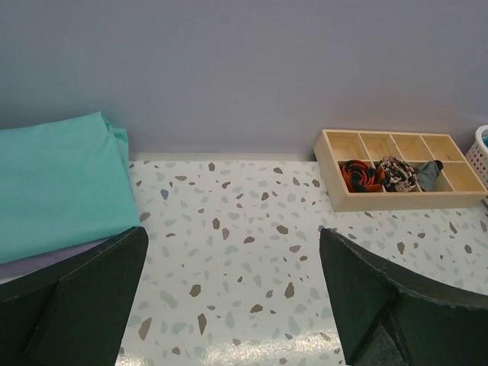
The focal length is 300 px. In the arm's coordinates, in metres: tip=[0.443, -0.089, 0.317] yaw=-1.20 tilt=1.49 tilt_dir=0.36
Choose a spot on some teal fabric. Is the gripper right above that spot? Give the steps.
Teal fabric: at (66, 197)
Where the gripper would land: (206, 342)
Gap right in the picture: about -0.210 m
Gap up in the picture: about 0.164 m
Picture right, in the arm's axes = (cos(yaw), sin(yaw)) = (cos(-1.20), sin(-1.20)) = (0.362, -0.932)
Picture up, in the arm's axes = (-sin(yaw), cos(yaw)) = (0.932, 0.362)
Move = gap right * picture right + gap up * picture up = -0.210 * (0.362, -0.932) + 0.164 * (0.932, 0.362) = (0.077, 0.255) m
Target = tip + move = (0.443, -0.089) + (0.077, 0.255) = (0.520, 0.166) m
Length of the move = sqrt(0.077^2 + 0.255^2) = 0.266 m
Lined up (within 0.02 m)? 0.266 >= 0.02, so no
